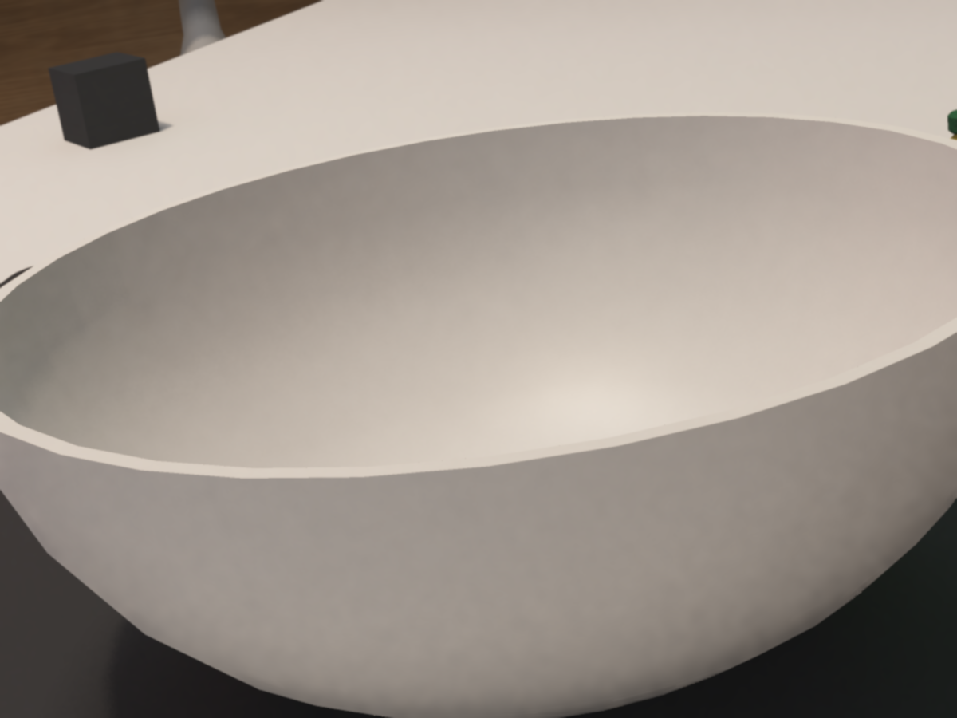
How far does the camera sit from the bowl at (490, 357)? Roughly is fine. It's about 384 millimetres away.
From the camera, how far is the cube at (104, 100)? Roughly is fine. Somewhere near 757 millimetres.
closest to cam between pixel (11, 15) and pixel (691, 29)? The nearer one is pixel (691, 29).
